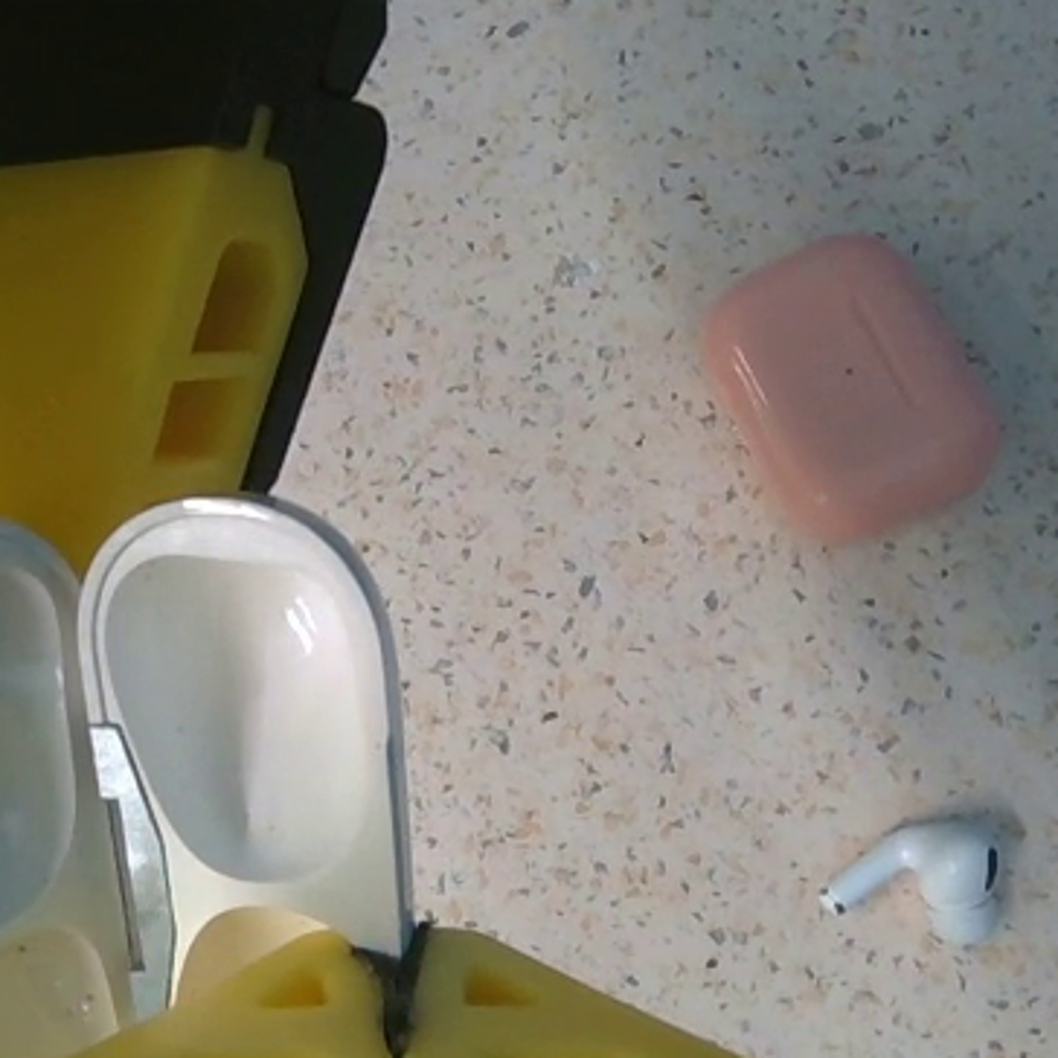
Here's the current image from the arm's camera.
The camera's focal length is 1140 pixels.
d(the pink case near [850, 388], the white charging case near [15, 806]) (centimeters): 19.0
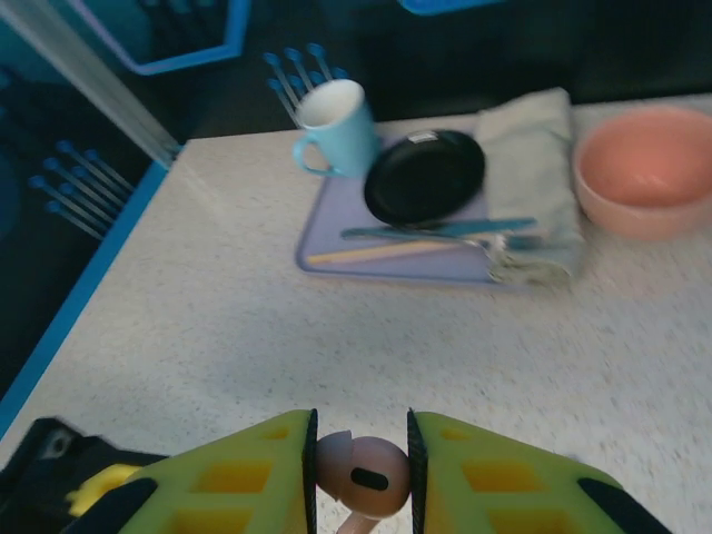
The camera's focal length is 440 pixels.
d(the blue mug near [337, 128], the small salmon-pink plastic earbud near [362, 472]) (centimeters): 46.3
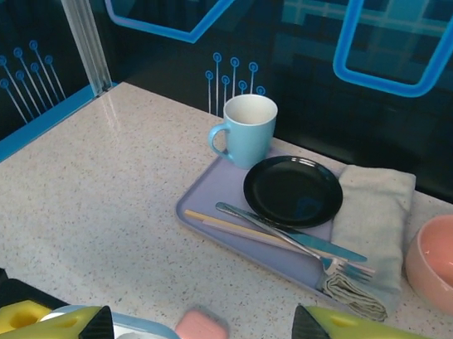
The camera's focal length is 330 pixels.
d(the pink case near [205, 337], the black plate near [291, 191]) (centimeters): 26.4
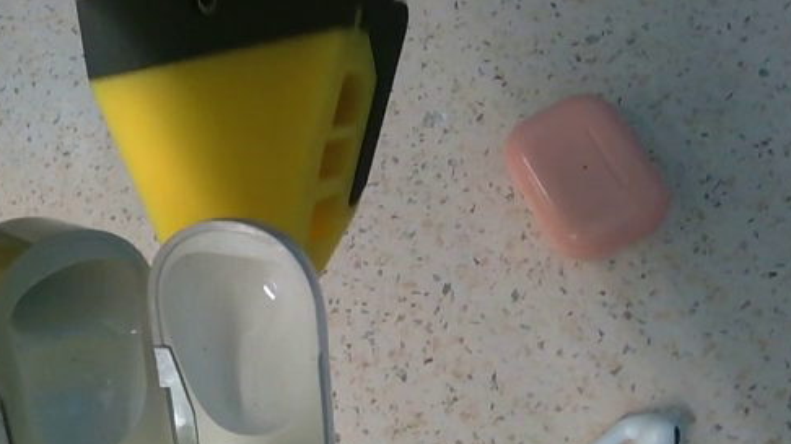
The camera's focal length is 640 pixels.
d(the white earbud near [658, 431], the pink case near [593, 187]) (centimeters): 8.6
